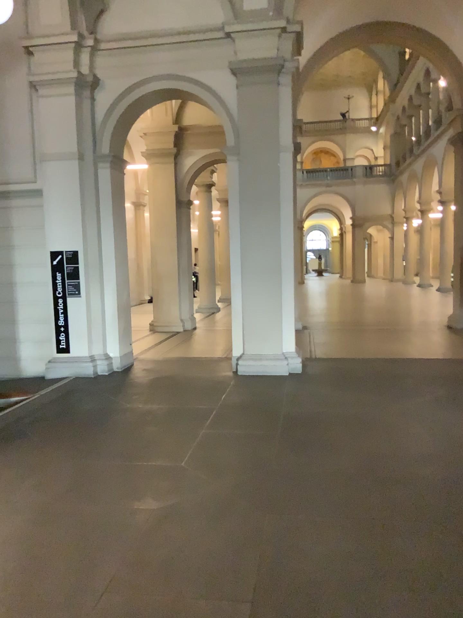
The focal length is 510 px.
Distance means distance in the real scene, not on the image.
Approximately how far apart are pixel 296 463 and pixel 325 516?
2.70 ft

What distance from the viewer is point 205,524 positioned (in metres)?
3.05

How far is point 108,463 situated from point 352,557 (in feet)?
6.85

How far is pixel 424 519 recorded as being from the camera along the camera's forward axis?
3051 millimetres

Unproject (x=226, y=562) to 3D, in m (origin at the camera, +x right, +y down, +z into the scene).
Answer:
(-0.02, 1.36, 2.66)

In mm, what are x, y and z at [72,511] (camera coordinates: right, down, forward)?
(-1006, 1332, 3244)

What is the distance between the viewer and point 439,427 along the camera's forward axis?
182 inches

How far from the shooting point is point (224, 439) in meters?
4.50

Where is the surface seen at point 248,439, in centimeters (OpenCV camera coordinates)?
(16, 120, 448)

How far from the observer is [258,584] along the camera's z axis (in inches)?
97.9

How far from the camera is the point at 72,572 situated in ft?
8.56

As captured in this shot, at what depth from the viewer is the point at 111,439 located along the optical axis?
15.0 ft

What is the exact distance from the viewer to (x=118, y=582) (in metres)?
2.53

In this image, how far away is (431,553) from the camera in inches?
107
